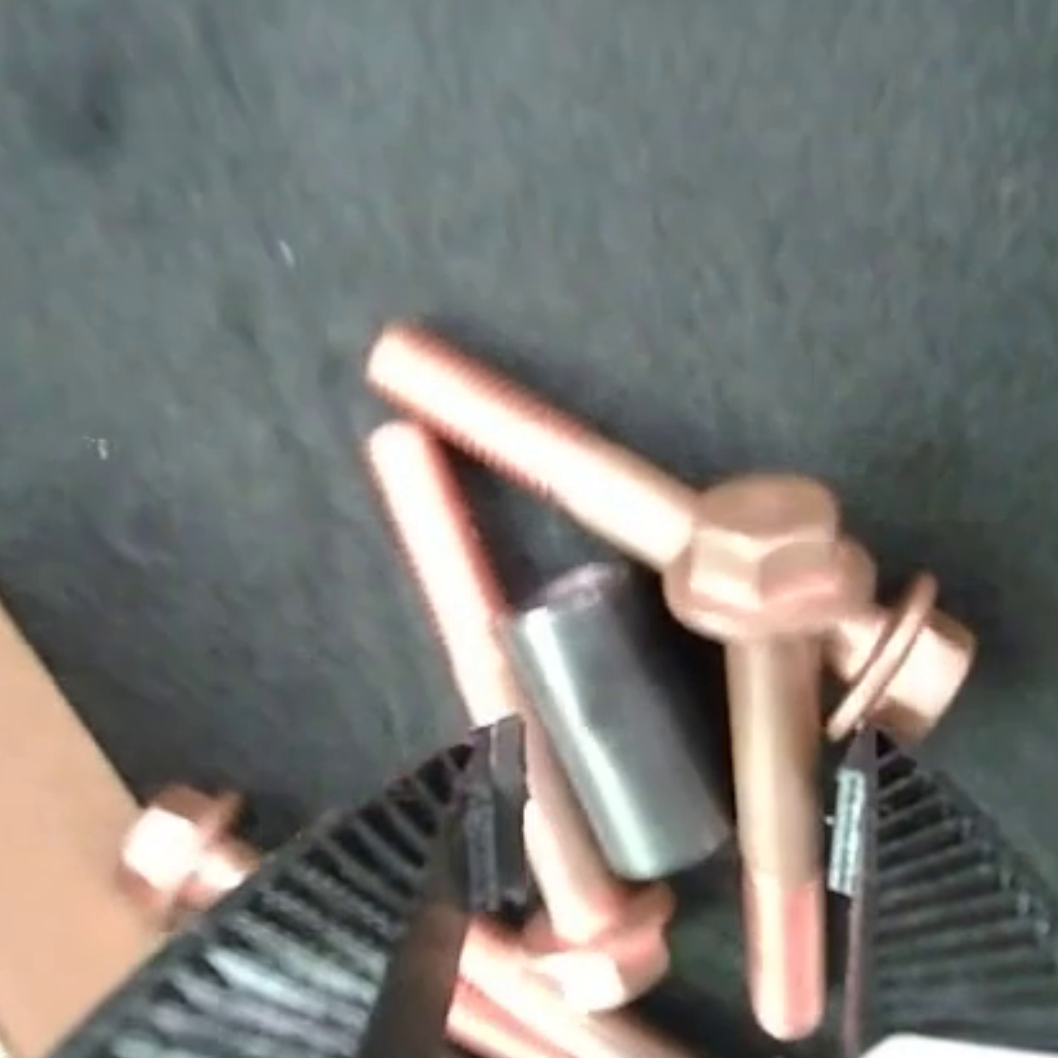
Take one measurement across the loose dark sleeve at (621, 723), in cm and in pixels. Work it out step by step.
Actual size: about 1.9 cm
Opposite edges: (556, 754), (691, 691)
Size in pixels = sqrt((691 - 556)^2 + (754 - 691)^2) = 149 px
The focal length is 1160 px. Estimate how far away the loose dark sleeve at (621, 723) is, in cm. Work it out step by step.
Depth = focal length * actual size / size in pixels = 1160 * 1.9 / 149 = 14.8 cm
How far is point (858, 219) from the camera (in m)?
0.131
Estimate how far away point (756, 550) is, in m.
0.129
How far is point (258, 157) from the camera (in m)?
0.150
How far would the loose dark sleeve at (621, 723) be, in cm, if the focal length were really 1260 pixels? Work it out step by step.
Depth = focal length * actual size / size in pixels = 1260 * 1.9 / 149 = 16.1 cm
